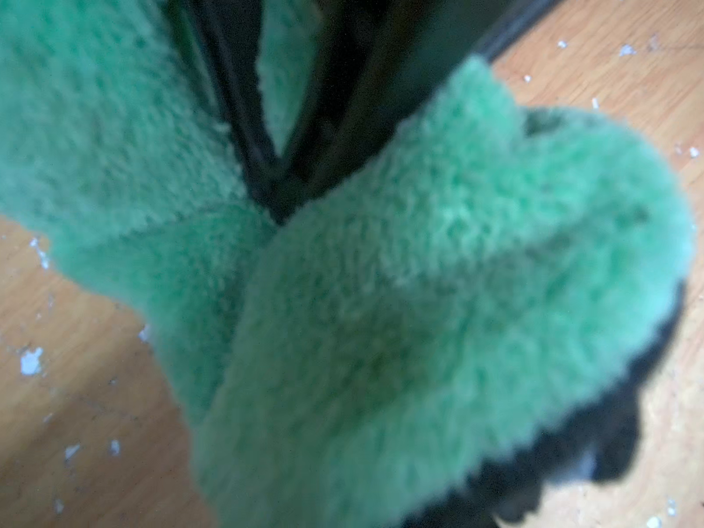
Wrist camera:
[request] What distance separates the surface at [692, 54] from the camera (centimetres)? Return JSON.
[reply] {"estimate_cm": 10.0}
[request] Depth to the surface at [634, 23], please. Measure in centimetres. Return JSON.
[reply] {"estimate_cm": 10.4}
[request] Looking at this photo, would you say the surface at [98, 67] is nearer to the camera than the surface at [539, 102]? Return JSON.
[reply] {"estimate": true}
[request] what depth is the surface at [530, 94] at
Measure in centimetres. Return JSON.
[reply] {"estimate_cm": 10.6}
[request] Give the depth of the surface at [34, 472] relative to the camera. Measure in centimetres. Return JSON.
[reply] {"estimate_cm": 11.0}
[request] From where this photo was taken, how far away is the surface at [159, 389] (centimetres)? Return JSON.
[reply] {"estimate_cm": 10.8}
